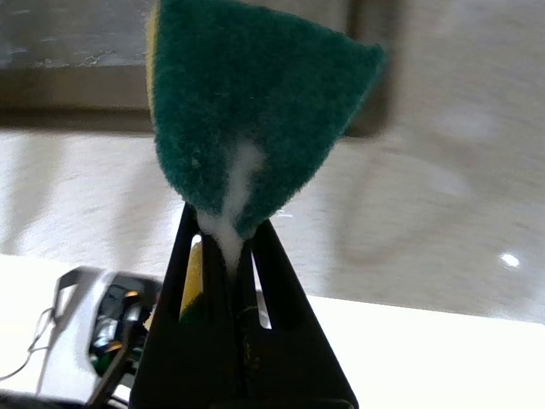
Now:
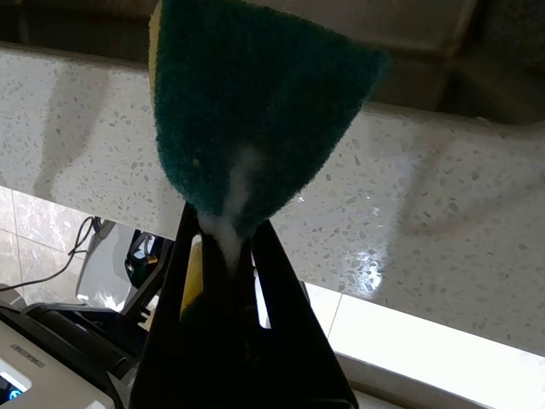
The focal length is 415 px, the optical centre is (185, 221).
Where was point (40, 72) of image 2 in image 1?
[1, 145]
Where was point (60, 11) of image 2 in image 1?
[9, 109]
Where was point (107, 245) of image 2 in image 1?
[67, 338]
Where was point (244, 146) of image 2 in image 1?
moved
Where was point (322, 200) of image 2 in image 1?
hidden
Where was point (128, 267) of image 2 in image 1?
[92, 357]
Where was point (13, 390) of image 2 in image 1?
out of view
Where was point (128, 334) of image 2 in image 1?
out of view
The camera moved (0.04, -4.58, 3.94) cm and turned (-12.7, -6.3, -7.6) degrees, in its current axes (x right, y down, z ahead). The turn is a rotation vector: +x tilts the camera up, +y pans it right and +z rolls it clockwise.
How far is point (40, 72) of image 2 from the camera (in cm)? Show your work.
Same point in image 1: (1, 145)
Lens distortion: small
With the camera's turn undone = (1, 145) rotated by (12.7, 6.3, 7.6) degrees = (60, 28)
Parallax in y = 28 - 72 = -44 px
Pixels from centre = 28 - 221 = -193 px
Depth = (focal length * move down - pixels from centre * move ahead) / parallax = (415 * (-4.58) - (-193) * 3.94) / (-44) = (-1900.7 - (-760.42)) / (-44) = -1140.28 / (-44) = 25.9 cm
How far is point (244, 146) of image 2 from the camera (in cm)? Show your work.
Same point in image 1: it moved, so can't triangulate
Estimated depth: about 9.2 cm
